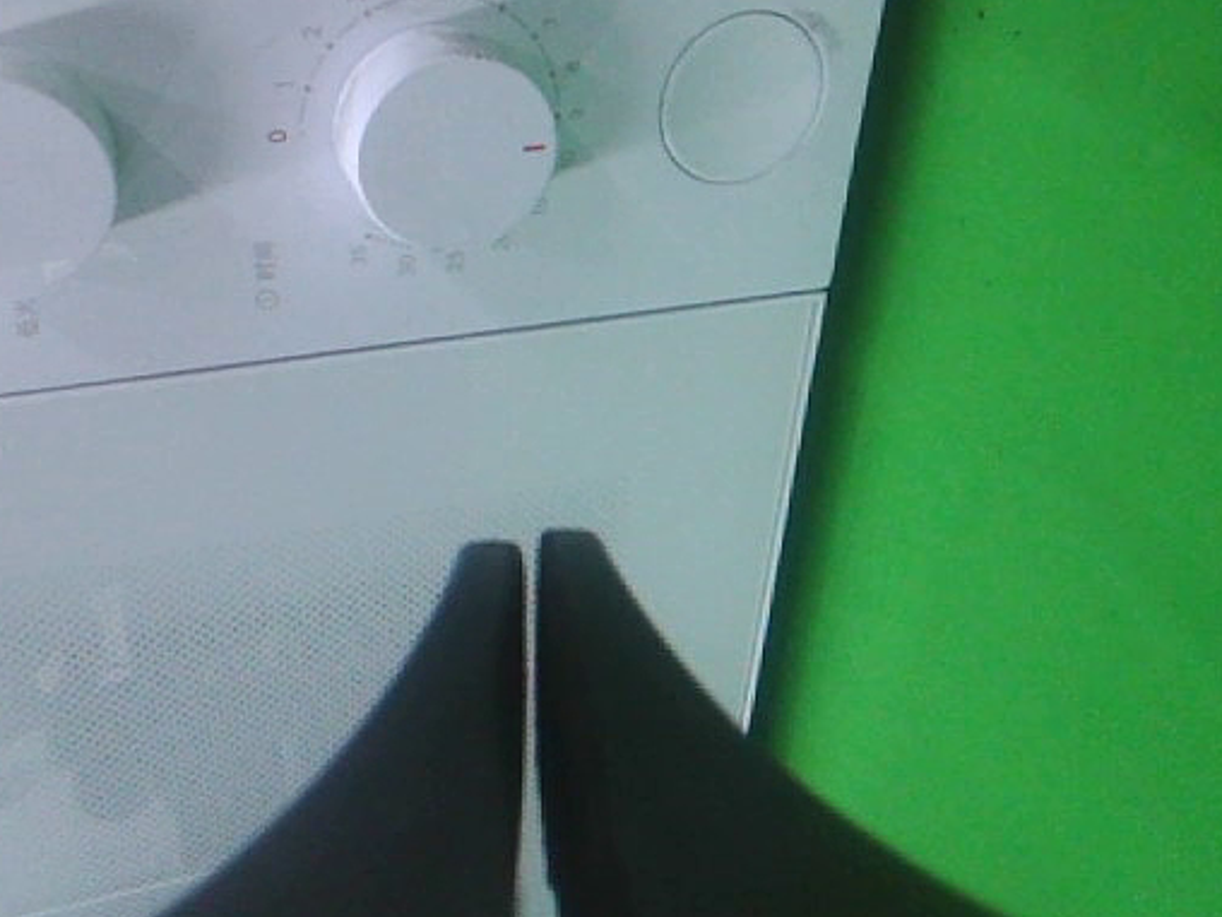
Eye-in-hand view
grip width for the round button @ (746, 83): 3 centimetres.
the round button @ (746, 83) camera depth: 23 centimetres.
